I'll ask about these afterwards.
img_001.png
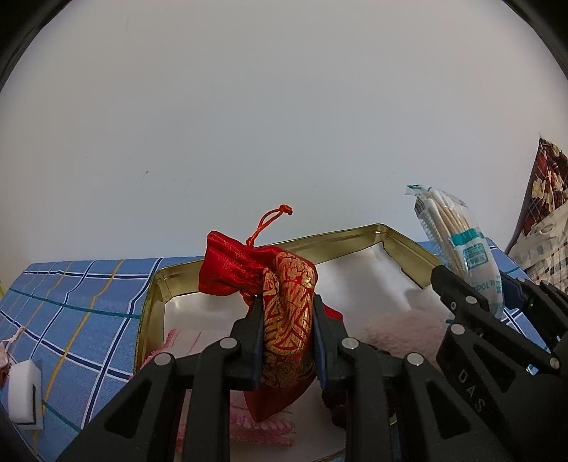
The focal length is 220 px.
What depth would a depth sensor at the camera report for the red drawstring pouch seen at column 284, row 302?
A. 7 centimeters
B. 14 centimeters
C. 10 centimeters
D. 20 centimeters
C
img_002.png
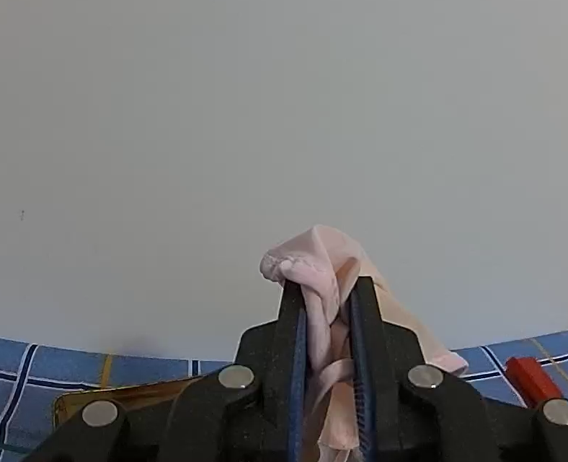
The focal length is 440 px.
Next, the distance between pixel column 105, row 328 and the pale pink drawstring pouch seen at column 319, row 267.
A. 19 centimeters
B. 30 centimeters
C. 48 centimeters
B
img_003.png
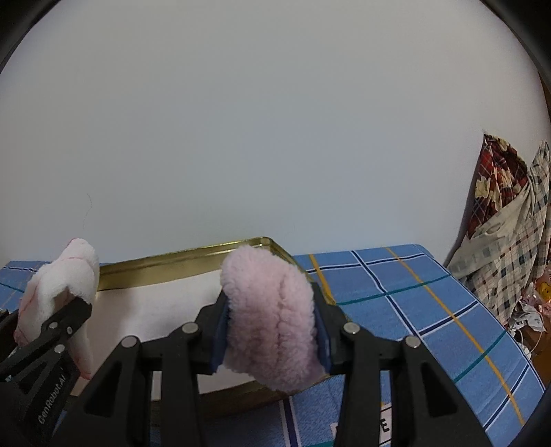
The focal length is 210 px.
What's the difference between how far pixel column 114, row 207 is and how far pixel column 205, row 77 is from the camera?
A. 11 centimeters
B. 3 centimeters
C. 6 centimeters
C
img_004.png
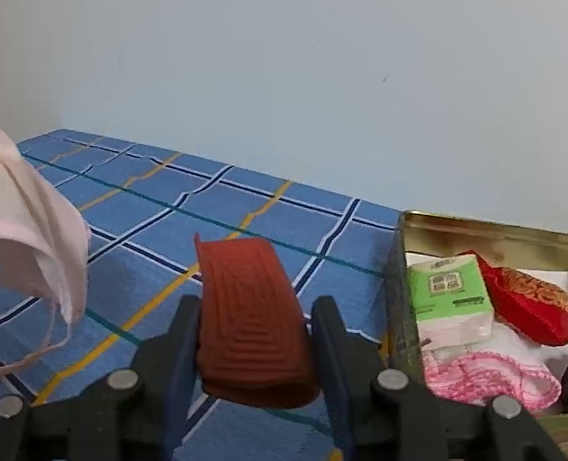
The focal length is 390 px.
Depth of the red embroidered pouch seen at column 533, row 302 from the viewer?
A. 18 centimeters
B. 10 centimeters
A
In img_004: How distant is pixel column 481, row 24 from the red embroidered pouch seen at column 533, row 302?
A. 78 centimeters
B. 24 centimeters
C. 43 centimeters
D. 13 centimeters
B
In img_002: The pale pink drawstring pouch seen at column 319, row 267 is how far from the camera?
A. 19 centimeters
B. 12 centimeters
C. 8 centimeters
B
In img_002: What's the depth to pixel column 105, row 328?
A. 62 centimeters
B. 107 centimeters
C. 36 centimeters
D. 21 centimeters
C
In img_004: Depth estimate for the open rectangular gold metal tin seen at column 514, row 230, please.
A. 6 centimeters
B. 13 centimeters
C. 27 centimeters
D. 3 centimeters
C
